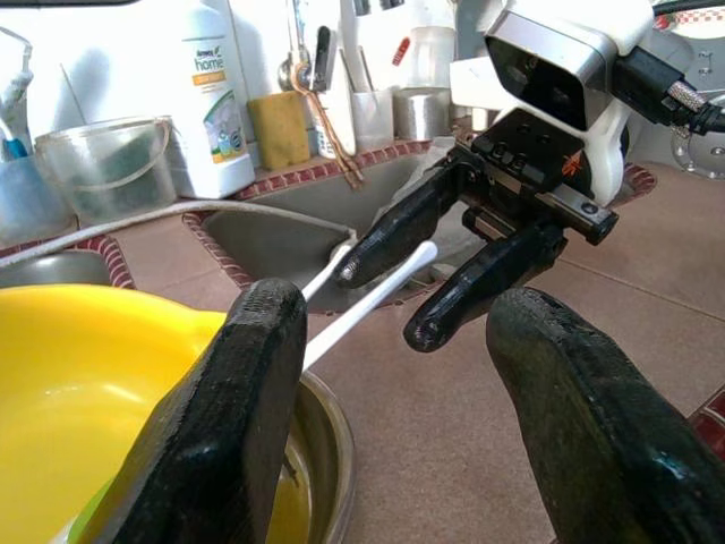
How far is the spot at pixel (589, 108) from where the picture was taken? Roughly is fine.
6 inches.
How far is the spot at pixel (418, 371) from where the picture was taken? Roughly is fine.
9 inches.
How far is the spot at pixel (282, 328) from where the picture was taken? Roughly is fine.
3 inches.
